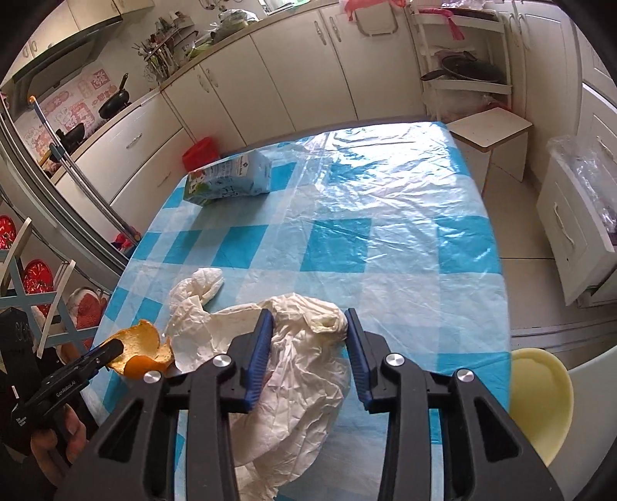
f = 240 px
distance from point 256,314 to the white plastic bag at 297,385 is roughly 5.0 cm
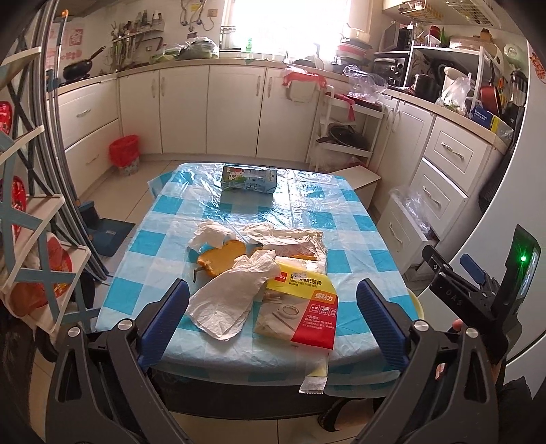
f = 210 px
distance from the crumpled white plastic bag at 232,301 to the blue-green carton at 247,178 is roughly 27.6 cm
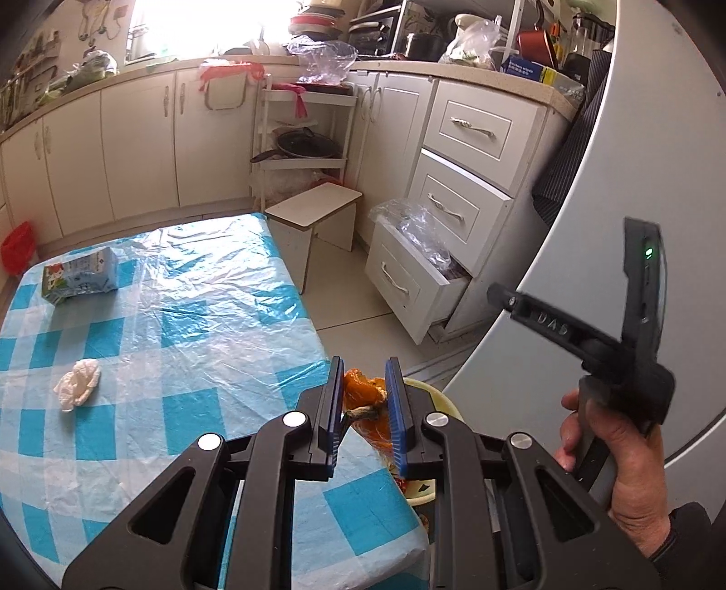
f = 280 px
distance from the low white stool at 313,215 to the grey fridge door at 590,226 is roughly 73.0 cm
